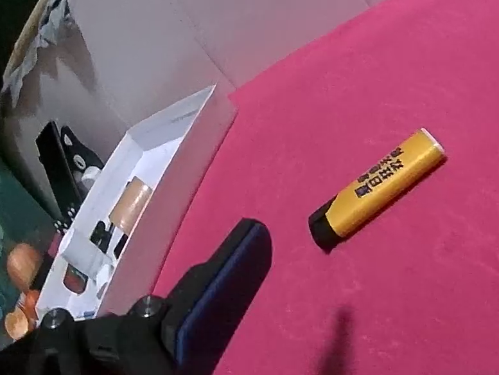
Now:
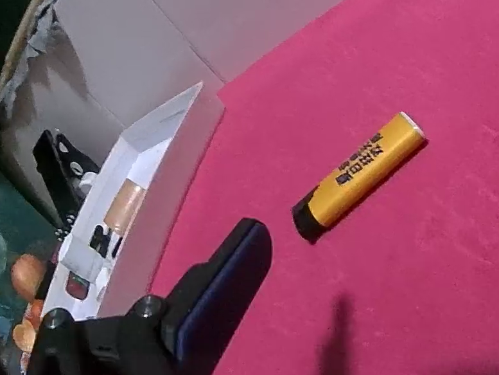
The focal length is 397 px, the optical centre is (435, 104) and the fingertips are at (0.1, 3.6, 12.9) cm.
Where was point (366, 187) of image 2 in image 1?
[385, 200]
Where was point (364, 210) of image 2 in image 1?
[382, 222]
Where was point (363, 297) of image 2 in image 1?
[380, 307]
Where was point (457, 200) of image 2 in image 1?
[476, 216]
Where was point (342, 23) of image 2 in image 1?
[360, 35]
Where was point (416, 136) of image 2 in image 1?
[436, 152]
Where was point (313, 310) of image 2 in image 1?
[323, 317]
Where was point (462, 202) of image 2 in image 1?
[481, 218]
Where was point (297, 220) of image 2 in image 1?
[313, 229]
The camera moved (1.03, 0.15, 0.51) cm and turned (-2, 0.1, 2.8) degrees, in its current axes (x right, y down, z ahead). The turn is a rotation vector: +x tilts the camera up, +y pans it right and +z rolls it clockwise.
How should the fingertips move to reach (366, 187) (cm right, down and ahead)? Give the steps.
In image 1: (385, 200)
Lens distortion: small
With the camera's turn undone = (385, 200) rotated by (2, -0.1, -2.8) degrees = (389, 188)
Parallax in x = 389 - 366 = 23 px
Pixels from centre = 389 - 435 = -46 px
Depth = (focal length × move right - pixels from centre × move ahead) / parallax = (397 × 1.03 - (-46) × 0.51) / 23 = (408.91 - (-23.46)) / 23 = 432.37 / 23 = 18.8 cm
Right of the camera ≈ -3.4 cm
Down from the camera ≈ 4.1 cm
From the fingertips = (right, down, depth) - fingertips = (-3.4, 4.1, 18.8) - (0.1, 3.6, 12.9) = (-3.5, 0.5, 5.9) cm
Between the fingers? no
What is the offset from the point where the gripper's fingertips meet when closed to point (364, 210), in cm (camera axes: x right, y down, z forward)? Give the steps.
In image 1: (382, 222)
Lens distortion: small
With the camera's turn undone = (382, 222) rotated by (2, -0.1, -2.8) degrees = (387, 210)
Parallax in x = 387 - 364 = 23 px
Pixels from centre = 387 - 435 = -48 px
Depth = (focal length × move right - pixels from centre × move ahead) / parallax = (397 × 1.03 - (-48) × 0.51) / 23 = (408.91 - (-24.48)) / 23 = 433.39 / 23 = 18.8 cm
Right of the camera ≈ -3.5 cm
Down from the camera ≈ 5.2 cm
From the fingertips = (right, down, depth) - fingertips = (-3.5, 5.2, 18.8) - (0.1, 3.6, 12.9) = (-3.6, 1.6, 5.9) cm
Between the fingers? no
